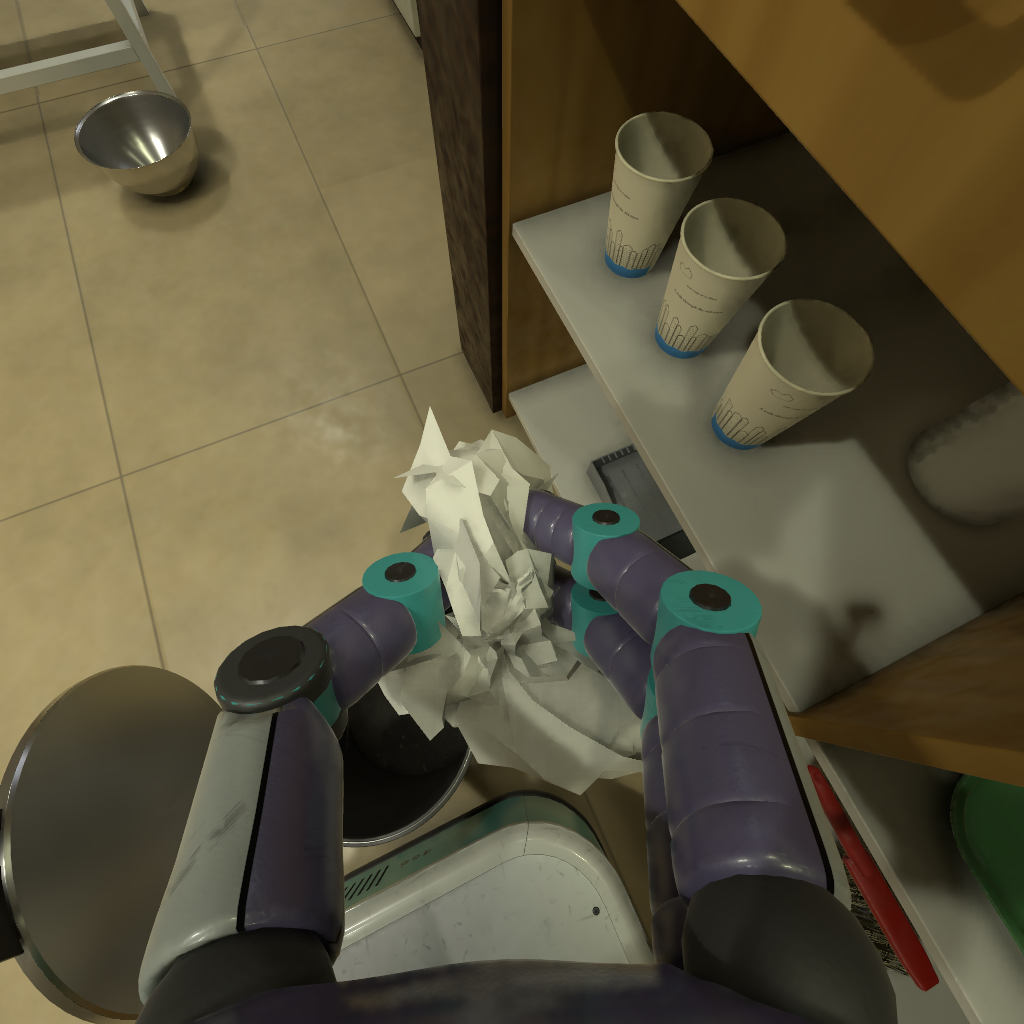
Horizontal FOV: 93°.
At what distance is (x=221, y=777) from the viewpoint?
0.060 m

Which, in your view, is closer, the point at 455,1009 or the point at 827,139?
the point at 455,1009

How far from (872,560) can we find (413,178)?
1349 mm

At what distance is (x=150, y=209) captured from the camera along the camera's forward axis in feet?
3.943

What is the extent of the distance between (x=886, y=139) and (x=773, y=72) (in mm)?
61

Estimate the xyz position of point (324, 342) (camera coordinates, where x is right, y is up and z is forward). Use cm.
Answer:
(-42.4, 38.4, 108.9)

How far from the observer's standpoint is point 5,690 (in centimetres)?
85.1

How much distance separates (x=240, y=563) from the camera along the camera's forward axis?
929 millimetres

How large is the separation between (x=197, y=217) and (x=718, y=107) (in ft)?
4.041

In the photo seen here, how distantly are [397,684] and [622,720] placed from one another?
2.03 inches

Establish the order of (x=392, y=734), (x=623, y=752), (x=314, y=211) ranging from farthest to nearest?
1. (x=314, y=211)
2. (x=392, y=734)
3. (x=623, y=752)

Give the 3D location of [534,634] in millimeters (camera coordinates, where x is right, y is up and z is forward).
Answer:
(5, -27, 105)

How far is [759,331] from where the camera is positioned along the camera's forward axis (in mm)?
383

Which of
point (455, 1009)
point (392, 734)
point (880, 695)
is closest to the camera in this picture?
point (455, 1009)

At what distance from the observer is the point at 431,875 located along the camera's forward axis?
576mm

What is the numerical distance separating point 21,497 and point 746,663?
4.444 feet

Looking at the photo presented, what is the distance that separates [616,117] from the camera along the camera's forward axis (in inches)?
20.40

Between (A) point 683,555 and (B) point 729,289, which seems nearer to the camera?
(B) point 729,289

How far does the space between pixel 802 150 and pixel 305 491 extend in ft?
3.194

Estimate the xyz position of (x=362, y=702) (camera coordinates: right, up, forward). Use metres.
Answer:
(-0.258, -0.329, 0.831)

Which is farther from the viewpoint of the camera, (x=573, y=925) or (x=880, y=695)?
(x=573, y=925)

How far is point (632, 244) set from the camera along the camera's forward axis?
511 millimetres

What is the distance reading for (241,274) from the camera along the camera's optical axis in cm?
114.4
